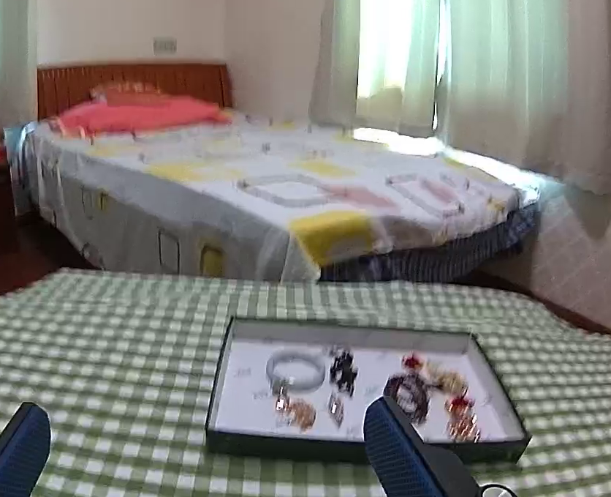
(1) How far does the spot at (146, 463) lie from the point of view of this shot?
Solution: Depth: 13.9 in.
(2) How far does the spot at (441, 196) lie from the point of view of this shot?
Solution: Depth: 54.1 in.
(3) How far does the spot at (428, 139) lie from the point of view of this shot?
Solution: Depth: 81.9 in.
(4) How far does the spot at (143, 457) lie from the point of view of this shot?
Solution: Depth: 14.1 in.
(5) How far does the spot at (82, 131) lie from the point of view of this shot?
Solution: Depth: 75.8 in.
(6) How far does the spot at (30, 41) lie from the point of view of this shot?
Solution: Depth: 74.4 in.
